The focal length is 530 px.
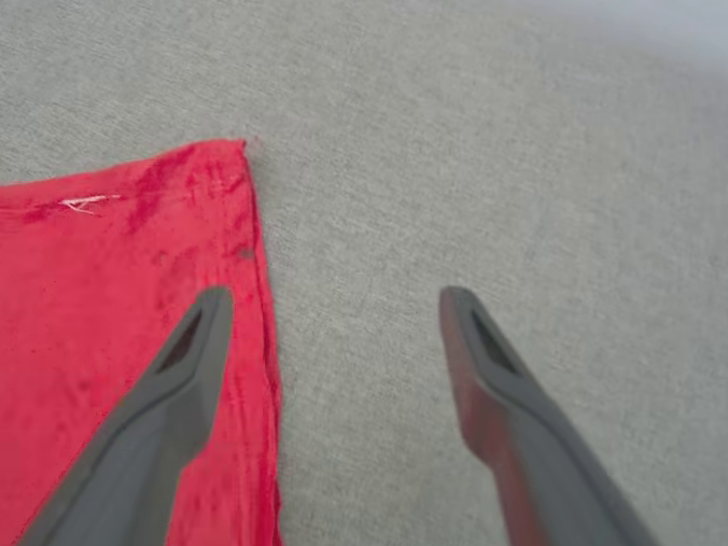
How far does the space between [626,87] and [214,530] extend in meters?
0.330

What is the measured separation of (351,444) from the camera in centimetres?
21.8

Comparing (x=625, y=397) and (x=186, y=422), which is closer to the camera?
(x=186, y=422)

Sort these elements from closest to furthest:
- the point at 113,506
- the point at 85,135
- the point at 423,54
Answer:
the point at 113,506 < the point at 85,135 < the point at 423,54

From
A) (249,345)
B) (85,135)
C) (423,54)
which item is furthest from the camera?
(423,54)

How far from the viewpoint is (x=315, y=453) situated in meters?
0.215

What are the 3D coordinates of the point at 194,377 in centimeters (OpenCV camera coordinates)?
(-2.7, 1.6, 8.2)

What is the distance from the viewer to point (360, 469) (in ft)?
0.709

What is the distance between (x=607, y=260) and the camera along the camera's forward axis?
27.1cm

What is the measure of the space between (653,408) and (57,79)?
13.16 inches

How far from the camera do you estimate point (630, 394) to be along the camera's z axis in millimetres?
246

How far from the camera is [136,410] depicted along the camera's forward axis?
0.074 meters

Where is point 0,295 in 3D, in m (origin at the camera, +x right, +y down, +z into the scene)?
(-0.157, 0.010, 0.213)

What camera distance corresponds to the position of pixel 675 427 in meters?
0.245

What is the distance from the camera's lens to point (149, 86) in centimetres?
26.6

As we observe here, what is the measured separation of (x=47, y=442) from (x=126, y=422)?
158mm

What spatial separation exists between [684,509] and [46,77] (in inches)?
14.49

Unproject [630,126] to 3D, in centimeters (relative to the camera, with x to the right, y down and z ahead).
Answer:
(15.4, -8.5, 31.2)

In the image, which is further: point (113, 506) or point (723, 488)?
point (723, 488)

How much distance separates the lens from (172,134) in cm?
25.7

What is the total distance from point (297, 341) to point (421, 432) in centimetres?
6.5

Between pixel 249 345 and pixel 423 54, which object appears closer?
pixel 249 345
